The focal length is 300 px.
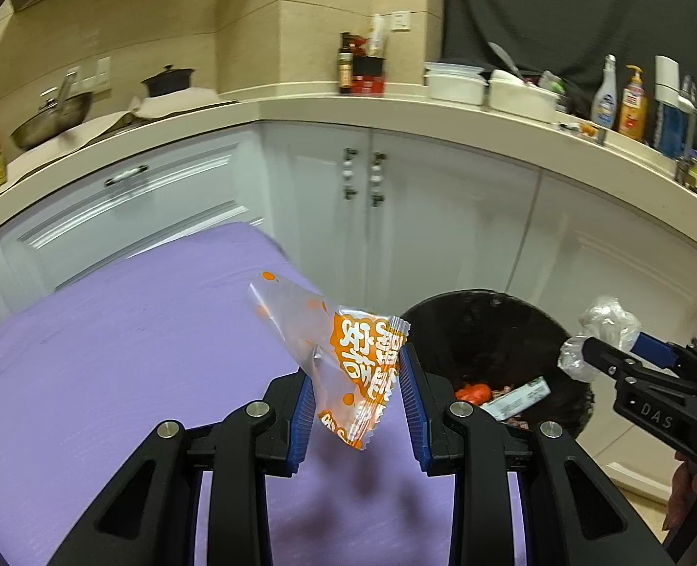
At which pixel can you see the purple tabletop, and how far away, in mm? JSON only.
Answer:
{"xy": [116, 353], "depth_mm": 228}

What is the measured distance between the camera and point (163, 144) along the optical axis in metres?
0.584

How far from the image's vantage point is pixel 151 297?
0.297 metres

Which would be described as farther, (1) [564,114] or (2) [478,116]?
(1) [564,114]

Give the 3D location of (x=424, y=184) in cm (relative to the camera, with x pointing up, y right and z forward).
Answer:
(18.6, 14.3, 53.9)

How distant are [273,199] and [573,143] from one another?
0.828m

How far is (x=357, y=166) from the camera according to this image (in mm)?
622

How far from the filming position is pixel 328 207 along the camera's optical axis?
2.467 ft

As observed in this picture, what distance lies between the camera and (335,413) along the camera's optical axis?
108 millimetres

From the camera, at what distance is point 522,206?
1.395 feet

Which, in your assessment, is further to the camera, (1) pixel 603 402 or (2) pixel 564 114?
(2) pixel 564 114

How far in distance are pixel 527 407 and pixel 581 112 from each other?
892 mm

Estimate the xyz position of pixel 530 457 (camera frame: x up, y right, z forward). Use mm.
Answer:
(-48, 49, 61)

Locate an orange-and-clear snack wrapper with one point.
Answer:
[346,353]

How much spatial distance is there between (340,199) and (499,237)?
0.383 m

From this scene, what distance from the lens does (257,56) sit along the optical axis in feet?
2.643

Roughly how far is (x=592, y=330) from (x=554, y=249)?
1.051 feet

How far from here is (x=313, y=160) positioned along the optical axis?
709mm
